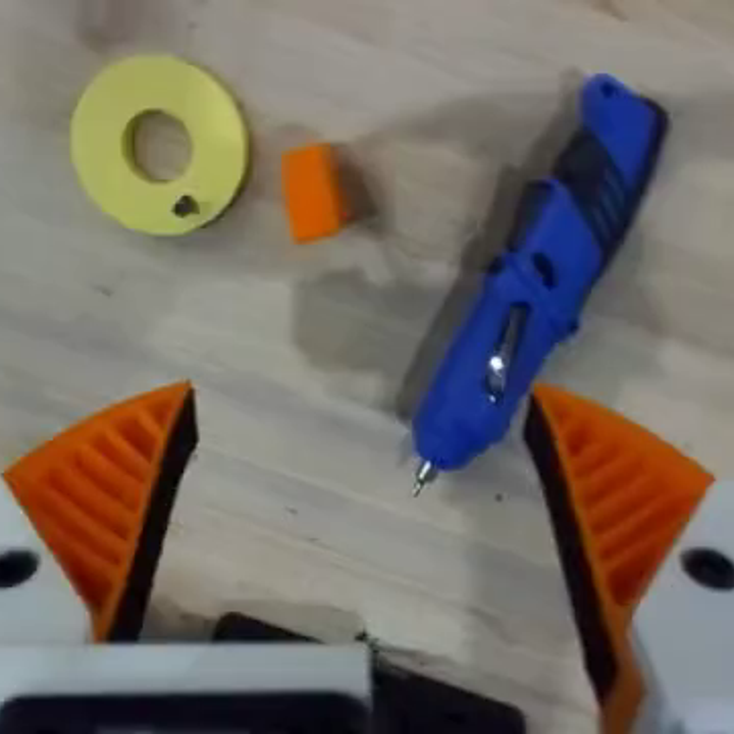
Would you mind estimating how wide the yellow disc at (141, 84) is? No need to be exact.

Measured across, the yellow disc at (141, 84) comes to 9 centimeters.

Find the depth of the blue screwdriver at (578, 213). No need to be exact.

The distance from the camera to the blue screwdriver at (578, 213) is 35 centimeters.

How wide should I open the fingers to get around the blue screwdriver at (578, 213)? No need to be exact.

A gripper closing on the blue screwdriver at (578, 213) needs an opening of about 5 centimeters.

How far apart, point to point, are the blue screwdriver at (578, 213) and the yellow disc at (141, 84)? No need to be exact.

Going straight from the blue screwdriver at (578, 213) to the yellow disc at (141, 84) covers 22 centimeters.

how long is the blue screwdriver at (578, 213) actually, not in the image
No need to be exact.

Lengthwise, the blue screwdriver at (578, 213) comes in at around 20 centimeters.

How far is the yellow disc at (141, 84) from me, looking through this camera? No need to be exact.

The camera is separated from the yellow disc at (141, 84) by 37 centimeters.

